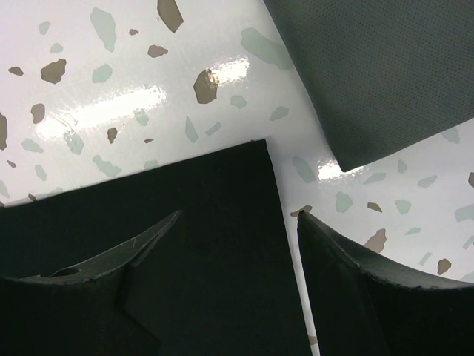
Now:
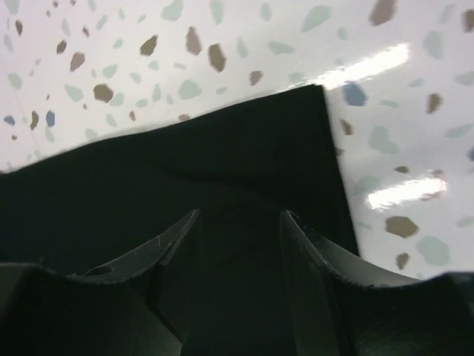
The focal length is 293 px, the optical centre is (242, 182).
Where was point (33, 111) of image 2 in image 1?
out of view
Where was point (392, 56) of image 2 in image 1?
hidden
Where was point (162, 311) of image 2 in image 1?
on the gripper
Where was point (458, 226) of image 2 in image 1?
out of view
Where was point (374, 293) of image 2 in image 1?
on the gripper
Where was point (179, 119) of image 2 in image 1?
hidden
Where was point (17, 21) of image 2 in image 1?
out of view
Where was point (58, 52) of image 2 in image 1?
out of view
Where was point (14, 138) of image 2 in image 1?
out of view
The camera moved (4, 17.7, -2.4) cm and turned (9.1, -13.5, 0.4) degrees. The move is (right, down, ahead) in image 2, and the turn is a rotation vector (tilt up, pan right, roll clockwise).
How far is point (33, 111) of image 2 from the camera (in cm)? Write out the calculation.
In image 1: out of view, so can't triangulate
Depth by eye ≈ 28.7 cm
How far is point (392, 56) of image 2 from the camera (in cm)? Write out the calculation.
In image 1: hidden, so can't triangulate
Depth by eye ≈ 18.5 cm
